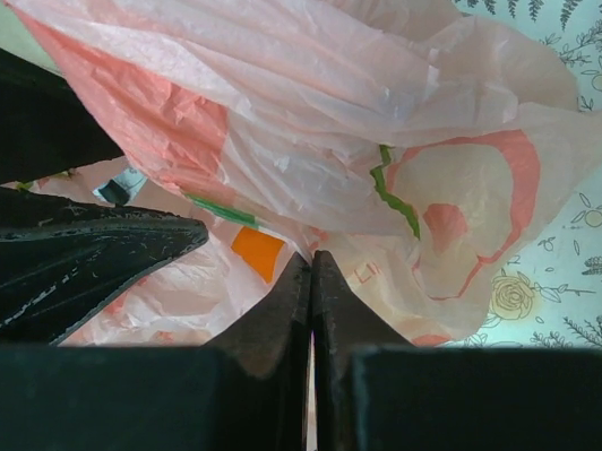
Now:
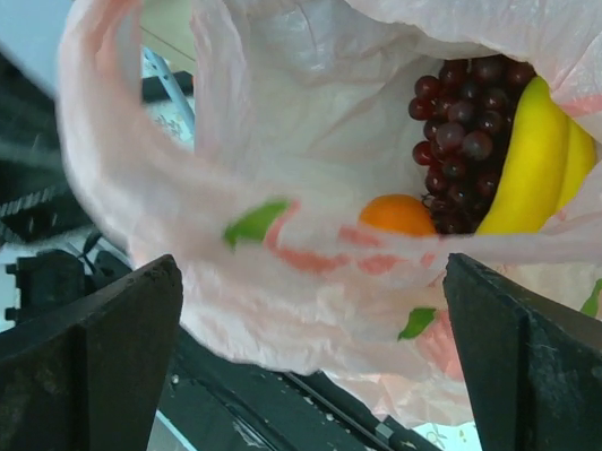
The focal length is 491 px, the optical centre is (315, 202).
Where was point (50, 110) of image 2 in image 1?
moved
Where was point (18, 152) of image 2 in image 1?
moved
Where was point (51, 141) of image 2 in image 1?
moved
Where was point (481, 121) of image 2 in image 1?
hidden
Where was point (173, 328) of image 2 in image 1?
on the gripper
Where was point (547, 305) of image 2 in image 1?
on the gripper
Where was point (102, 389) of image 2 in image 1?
on the gripper
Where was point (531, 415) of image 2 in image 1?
on the gripper
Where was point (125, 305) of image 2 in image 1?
on the gripper
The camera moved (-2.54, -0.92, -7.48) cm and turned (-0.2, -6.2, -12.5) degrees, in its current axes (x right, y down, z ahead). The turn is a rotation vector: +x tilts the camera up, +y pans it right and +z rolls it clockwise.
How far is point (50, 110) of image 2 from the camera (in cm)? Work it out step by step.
Match in image 1: it moved, so can't triangulate
Depth ≈ 19.1 cm
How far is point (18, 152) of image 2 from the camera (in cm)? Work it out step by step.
Match in image 1: it moved, so can't triangulate
Depth ≈ 18.3 cm
